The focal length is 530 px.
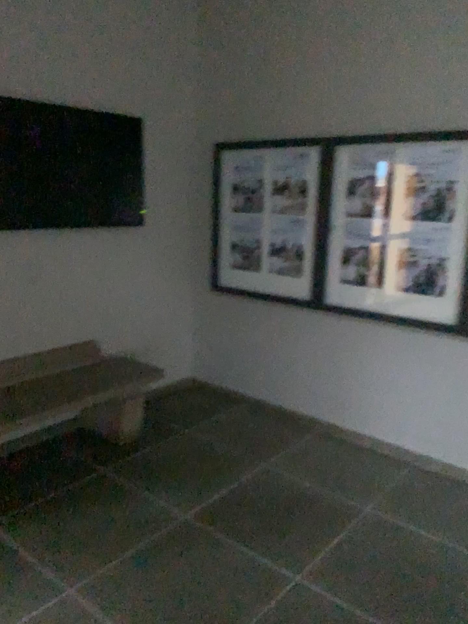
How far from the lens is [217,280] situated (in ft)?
13.9

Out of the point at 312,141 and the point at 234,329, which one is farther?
the point at 234,329

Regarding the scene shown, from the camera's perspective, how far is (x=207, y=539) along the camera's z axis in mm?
2529

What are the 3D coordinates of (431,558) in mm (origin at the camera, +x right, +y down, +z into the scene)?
(925, 1179, 2447)

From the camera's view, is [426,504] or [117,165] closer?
[426,504]

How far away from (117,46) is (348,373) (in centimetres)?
266

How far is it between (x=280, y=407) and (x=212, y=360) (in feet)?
2.43

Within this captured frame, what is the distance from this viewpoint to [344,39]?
10.7 feet

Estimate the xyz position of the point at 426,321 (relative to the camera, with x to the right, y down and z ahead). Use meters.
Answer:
(1.16, 0.10, 3.16)

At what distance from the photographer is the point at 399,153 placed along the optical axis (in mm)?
3129

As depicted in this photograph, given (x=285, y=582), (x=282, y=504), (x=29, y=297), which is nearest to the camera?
(x=285, y=582)

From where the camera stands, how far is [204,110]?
13.3 ft

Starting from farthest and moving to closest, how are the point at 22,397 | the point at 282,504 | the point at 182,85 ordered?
the point at 182,85, the point at 22,397, the point at 282,504

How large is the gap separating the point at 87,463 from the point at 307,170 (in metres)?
2.35

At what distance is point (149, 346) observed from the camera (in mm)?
4098

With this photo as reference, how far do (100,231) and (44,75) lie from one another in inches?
39.3

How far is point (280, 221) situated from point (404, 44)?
52.8 inches

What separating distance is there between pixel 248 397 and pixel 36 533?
6.59 feet

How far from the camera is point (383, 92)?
3.14 m

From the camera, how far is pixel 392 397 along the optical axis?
3.39m

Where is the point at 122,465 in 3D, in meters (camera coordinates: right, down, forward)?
(-0.67, 0.96, 3.16)

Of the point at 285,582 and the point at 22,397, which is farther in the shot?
the point at 22,397

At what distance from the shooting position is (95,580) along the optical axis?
7.36 feet
